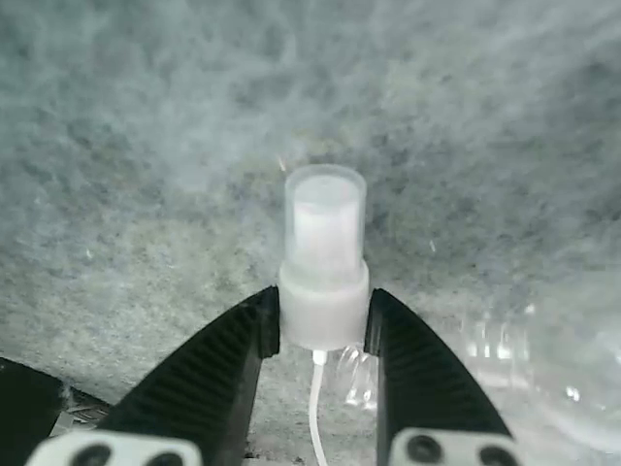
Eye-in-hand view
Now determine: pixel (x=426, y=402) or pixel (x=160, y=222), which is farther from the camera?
pixel (x=160, y=222)

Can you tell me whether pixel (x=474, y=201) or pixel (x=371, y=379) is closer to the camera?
pixel (x=474, y=201)

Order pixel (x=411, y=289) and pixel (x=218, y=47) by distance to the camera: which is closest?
pixel (x=218, y=47)

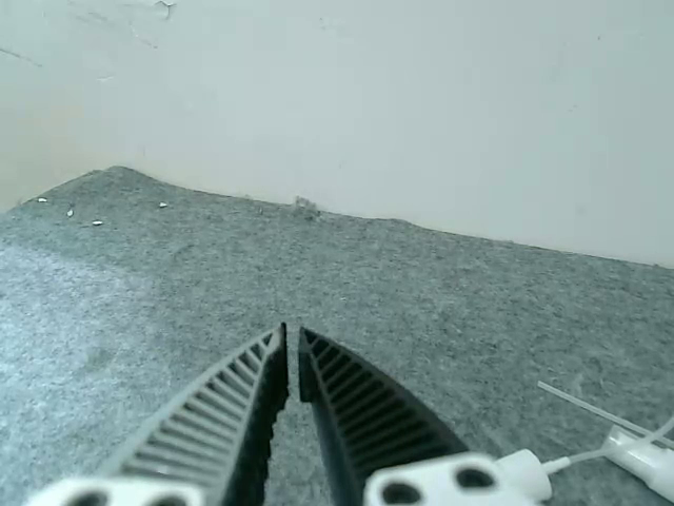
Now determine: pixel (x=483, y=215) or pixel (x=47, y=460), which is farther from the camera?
pixel (x=483, y=215)

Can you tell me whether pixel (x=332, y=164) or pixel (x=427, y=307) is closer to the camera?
pixel (x=427, y=307)

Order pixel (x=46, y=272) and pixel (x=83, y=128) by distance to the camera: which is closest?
pixel (x=46, y=272)

